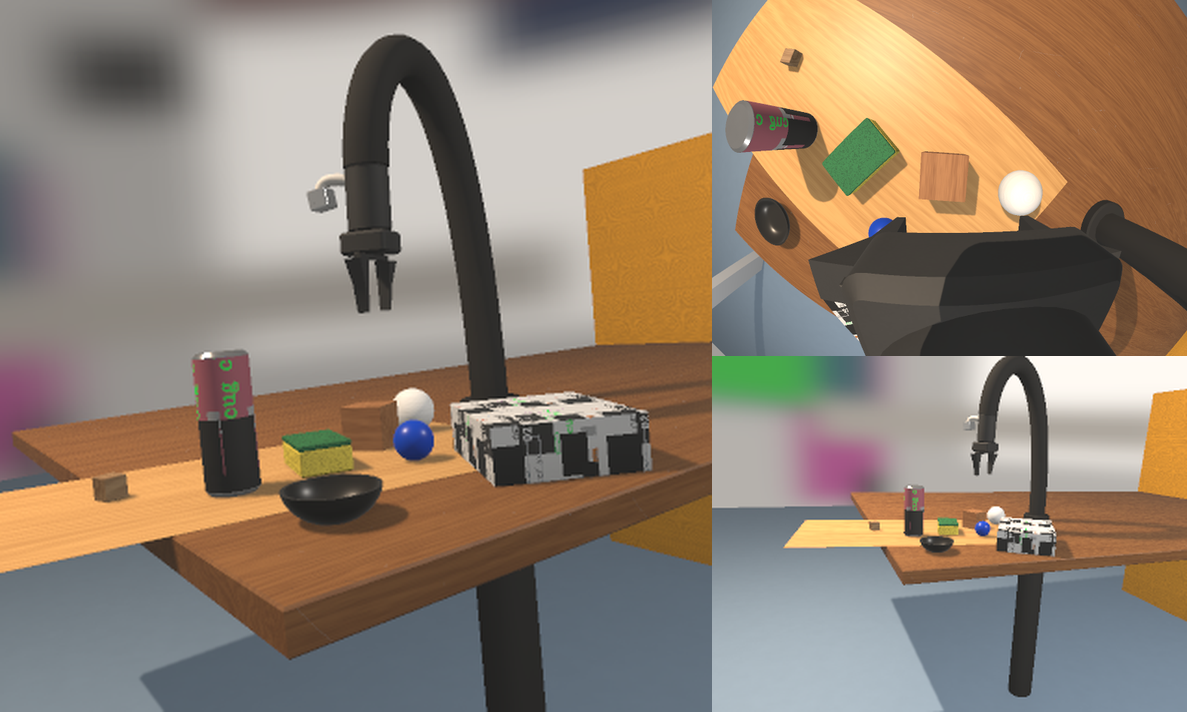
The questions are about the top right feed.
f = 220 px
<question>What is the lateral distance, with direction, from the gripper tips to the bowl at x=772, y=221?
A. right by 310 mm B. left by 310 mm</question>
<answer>B</answer>
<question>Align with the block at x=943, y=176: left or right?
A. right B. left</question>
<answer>B</answer>
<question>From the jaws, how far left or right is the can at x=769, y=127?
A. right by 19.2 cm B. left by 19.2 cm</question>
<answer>B</answer>
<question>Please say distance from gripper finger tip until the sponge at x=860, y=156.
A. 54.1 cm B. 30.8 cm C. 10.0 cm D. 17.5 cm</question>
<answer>D</answer>
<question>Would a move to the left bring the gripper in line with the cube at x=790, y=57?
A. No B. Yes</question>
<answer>B</answer>
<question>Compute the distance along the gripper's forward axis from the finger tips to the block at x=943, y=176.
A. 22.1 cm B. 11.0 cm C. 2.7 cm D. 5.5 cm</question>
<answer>B</answer>
